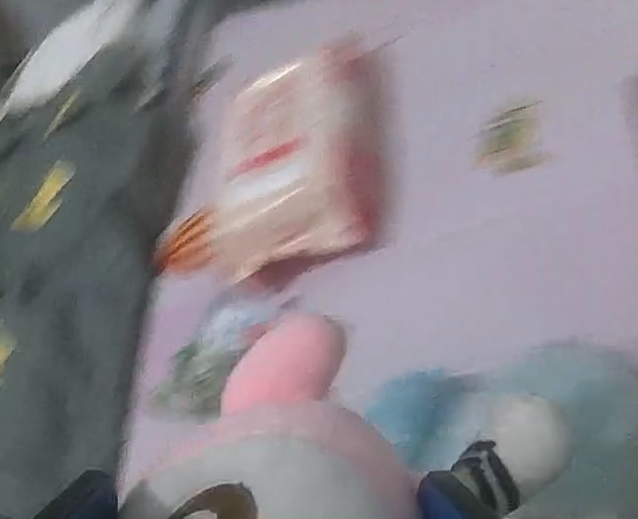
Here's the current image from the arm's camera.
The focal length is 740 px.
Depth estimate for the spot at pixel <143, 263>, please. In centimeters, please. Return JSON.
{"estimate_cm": 61.1}
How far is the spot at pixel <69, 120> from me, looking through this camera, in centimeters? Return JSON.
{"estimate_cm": 74.1}
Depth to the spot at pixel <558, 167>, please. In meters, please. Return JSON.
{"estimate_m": 0.445}
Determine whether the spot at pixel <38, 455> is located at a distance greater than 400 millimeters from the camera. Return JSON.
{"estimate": true}
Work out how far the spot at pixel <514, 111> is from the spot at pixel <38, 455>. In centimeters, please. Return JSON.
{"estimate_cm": 43.5}
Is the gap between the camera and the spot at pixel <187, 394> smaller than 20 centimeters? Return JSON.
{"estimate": false}
